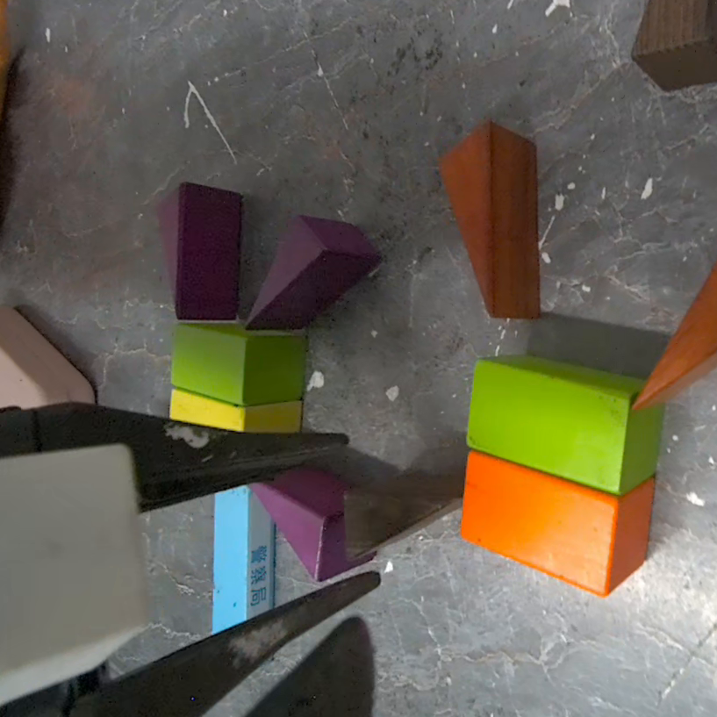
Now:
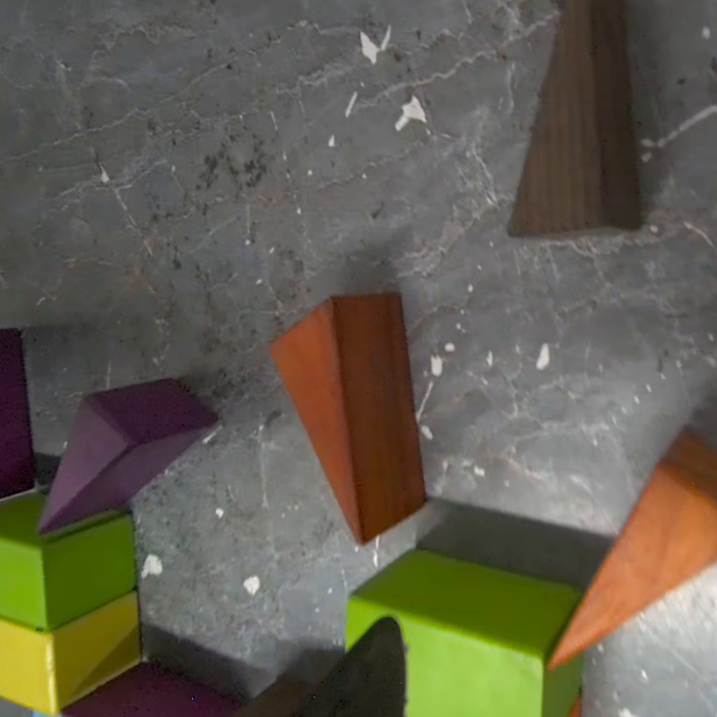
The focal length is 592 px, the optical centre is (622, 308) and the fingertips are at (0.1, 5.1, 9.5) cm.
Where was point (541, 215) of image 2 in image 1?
[657, 37]
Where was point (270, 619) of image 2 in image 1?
[403, 422]
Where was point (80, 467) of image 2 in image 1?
[282, 273]
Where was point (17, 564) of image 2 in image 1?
[227, 350]
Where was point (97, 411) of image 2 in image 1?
[301, 225]
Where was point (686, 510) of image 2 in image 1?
out of view
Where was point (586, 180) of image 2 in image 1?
[696, 3]
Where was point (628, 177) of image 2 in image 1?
out of view
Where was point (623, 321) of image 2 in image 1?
[716, 155]
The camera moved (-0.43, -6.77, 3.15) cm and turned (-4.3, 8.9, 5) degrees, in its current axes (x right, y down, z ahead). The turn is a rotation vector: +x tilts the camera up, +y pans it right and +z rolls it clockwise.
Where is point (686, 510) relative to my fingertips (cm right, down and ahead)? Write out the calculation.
Match in image 1: out of view, so can't triangulate
Estimated depth ≈ 13.2 cm
Right of the camera ≈ 1.4 cm
Down from the camera ≈ 4.2 cm
From the fingertips = (right, down, depth) − fingertips = (1.4, 4.2, 13.2) − (0.1, 5.1, 9.5) = (1.3, -0.9, 3.7) cm
Would the fingertips close on that exact spot? no
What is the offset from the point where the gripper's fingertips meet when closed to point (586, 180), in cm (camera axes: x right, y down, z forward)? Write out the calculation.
Match in image 1: (696, 3)
Lens distortion: small, but non-square pixels can throw off triangulation
Estimated depth ≈ 13.5 cm
Right of the camera ≈ -0.8 cm
Down from the camera ≈ -2.7 cm
From the fingertips = (right, down, depth) − fingertips = (-0.8, -2.7, 13.5) − (0.1, 5.1, 9.5) = (-0.9, -7.8, 4.0) cm
Would the fingertips close on that exact spot? no
